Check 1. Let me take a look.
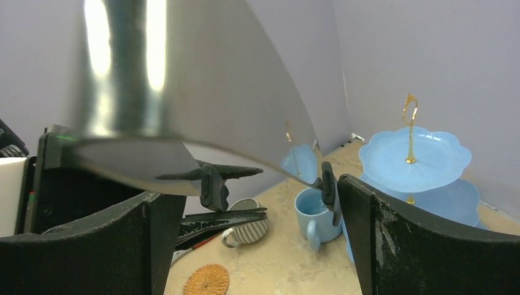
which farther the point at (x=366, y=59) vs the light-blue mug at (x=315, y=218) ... the point at (x=366, y=59)
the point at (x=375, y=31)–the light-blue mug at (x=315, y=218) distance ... 46 cm
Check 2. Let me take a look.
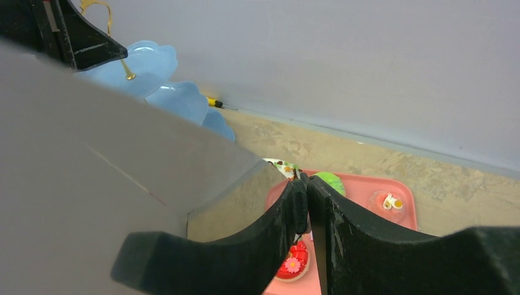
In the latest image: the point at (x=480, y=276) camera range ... 3 cm
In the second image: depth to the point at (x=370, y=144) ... 52 cm
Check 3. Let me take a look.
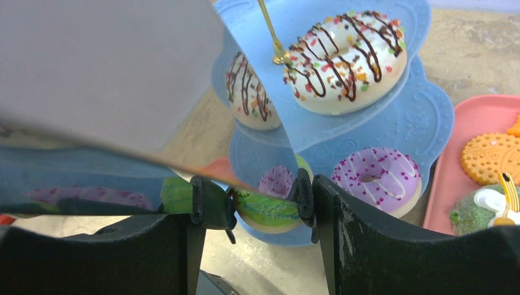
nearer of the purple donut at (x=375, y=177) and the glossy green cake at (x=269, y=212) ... the glossy green cake
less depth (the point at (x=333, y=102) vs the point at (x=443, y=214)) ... the point at (x=333, y=102)
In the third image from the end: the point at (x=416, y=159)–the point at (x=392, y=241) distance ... 38 cm
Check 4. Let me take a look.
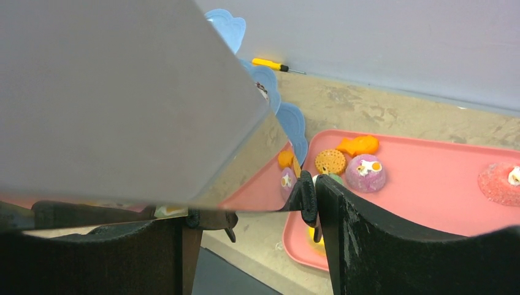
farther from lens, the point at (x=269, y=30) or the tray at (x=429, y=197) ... the point at (x=269, y=30)
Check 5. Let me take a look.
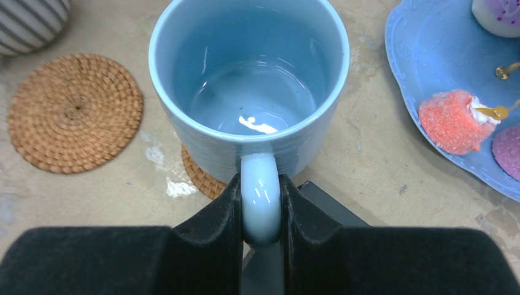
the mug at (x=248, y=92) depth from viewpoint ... 18 cm
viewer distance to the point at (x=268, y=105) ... 18 cm
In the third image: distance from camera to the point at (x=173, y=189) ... 9 cm
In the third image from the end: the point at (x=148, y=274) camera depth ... 7 cm
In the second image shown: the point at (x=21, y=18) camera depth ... 26 cm
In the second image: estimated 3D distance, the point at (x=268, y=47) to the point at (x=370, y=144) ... 27 cm
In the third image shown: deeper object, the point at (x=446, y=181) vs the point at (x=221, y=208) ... the point at (x=446, y=181)
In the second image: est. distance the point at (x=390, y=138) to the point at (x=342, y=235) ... 51 cm
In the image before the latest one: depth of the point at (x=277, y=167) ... 12 cm
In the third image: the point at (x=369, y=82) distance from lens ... 14 cm
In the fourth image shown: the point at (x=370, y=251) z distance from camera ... 7 cm
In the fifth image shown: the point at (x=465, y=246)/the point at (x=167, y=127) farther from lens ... the point at (x=167, y=127)
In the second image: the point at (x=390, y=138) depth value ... 54 cm
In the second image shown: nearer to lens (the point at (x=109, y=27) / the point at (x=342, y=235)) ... the point at (x=342, y=235)
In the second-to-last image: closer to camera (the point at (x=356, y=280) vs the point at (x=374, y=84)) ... the point at (x=356, y=280)
